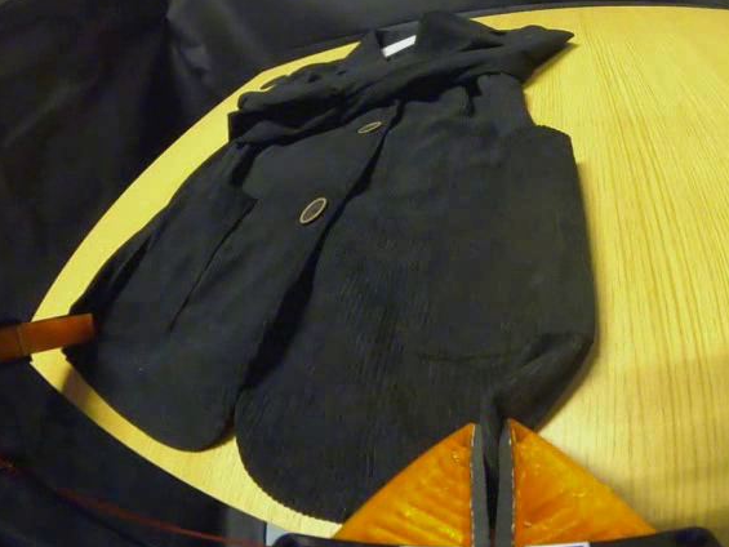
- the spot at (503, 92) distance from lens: 298 mm
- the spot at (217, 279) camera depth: 271 mm
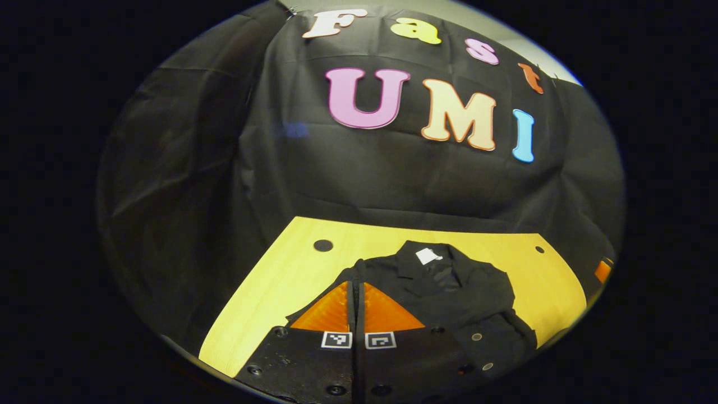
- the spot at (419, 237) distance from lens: 500 mm
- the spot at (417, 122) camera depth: 553 mm
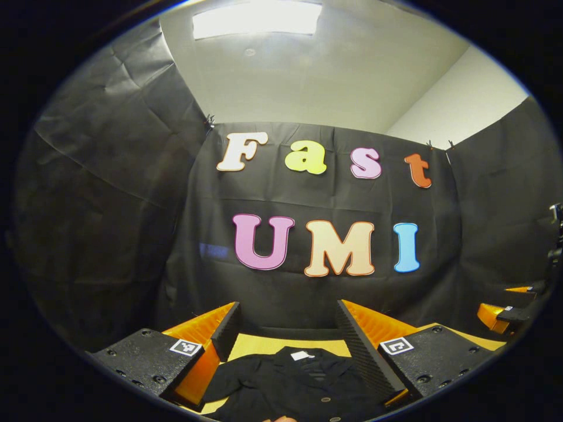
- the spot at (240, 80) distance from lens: 1630 mm
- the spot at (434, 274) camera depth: 642 mm
